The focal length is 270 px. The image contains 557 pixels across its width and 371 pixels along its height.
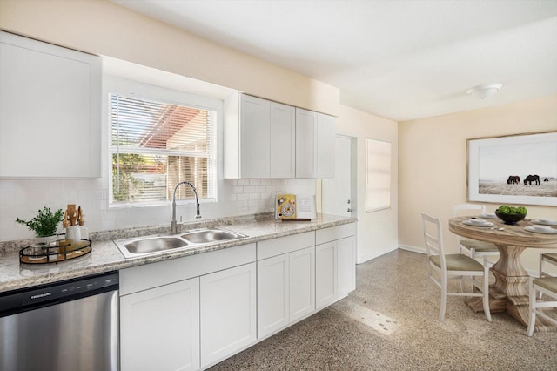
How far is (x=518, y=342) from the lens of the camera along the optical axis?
233 cm

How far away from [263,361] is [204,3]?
2.65 meters

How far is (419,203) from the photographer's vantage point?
5.04 m

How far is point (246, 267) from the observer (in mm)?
2145

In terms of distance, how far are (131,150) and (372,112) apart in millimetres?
3800

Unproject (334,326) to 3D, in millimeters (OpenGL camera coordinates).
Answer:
(547, -1369, -2600)

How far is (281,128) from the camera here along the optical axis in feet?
9.32

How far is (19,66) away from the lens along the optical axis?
4.95 ft

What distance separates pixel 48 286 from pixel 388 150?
514 centimetres

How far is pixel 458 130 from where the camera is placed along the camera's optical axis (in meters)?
4.56

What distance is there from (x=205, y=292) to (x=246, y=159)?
48.3 inches

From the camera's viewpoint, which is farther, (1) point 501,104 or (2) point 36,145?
(1) point 501,104

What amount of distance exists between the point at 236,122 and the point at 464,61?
232 centimetres

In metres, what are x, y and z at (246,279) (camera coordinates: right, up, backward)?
(-0.26, -0.75, -2.15)

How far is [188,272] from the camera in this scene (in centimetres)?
183

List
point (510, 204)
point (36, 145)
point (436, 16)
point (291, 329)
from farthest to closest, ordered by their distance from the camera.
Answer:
point (510, 204) > point (291, 329) > point (436, 16) > point (36, 145)

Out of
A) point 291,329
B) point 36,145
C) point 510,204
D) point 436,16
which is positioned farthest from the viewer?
point 510,204

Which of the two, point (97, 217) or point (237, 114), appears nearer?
point (97, 217)

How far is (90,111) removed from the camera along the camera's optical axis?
1.74 m

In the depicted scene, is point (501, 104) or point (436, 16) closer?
point (436, 16)

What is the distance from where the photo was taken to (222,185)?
2.78m

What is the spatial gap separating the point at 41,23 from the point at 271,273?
2297 mm

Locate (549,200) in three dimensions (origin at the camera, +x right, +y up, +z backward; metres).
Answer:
(3.77, -0.21, -3.71)
